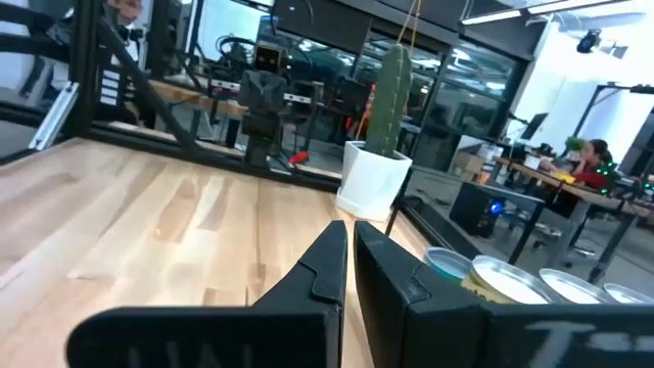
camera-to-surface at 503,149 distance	4384 millimetres
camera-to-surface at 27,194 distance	393 millimetres
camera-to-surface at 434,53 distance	4813 millimetres
